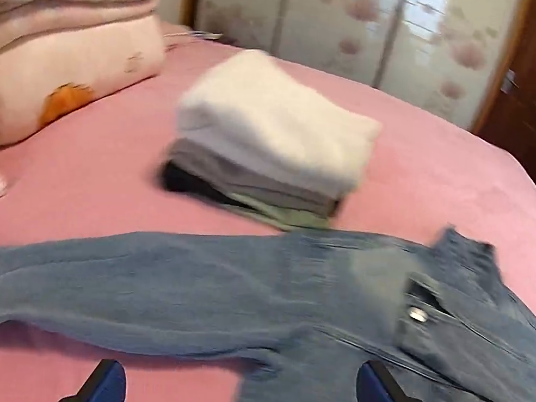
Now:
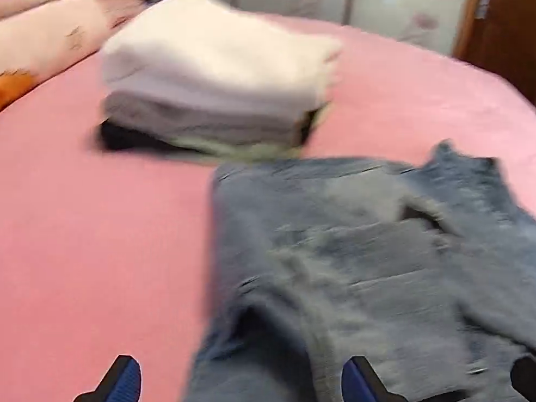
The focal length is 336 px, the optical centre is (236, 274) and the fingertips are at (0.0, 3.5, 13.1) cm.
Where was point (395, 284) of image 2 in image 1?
[394, 342]
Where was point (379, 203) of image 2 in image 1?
[389, 275]
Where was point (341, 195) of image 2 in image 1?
[359, 265]
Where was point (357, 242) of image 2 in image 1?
[369, 305]
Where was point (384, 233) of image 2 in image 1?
[390, 301]
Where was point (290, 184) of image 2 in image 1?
[320, 250]
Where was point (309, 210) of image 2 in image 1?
[332, 275]
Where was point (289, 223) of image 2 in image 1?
[315, 284]
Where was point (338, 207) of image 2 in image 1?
[356, 275]
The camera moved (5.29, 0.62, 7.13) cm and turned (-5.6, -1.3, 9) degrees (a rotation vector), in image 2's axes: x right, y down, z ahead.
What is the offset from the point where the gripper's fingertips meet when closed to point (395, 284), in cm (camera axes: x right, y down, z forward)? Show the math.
Match in image 1: (394, 342)
Lens distortion: too large to triangulate
Depth: about 26.2 cm
Right of the camera: about 13.5 cm
Down from the camera: about 0.9 cm
From the fingertips = (right, down, depth) - fingertips = (13.5, 0.9, 26.2) - (0.0, 3.5, 13.1) = (13.5, -2.6, 13.1) cm
Between the fingers? no
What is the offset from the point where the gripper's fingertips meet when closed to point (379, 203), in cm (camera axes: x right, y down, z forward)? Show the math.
Match in image 1: (389, 275)
Lens distortion: too large to triangulate
Depth: about 32.5 cm
Right of the camera: about 14.9 cm
Down from the camera: about -7.5 cm
From the fingertips = (right, down, depth) - fingertips = (14.9, -7.5, 32.5) - (0.0, 3.5, 13.1) = (14.9, -11.0, 19.4) cm
Between the fingers? no
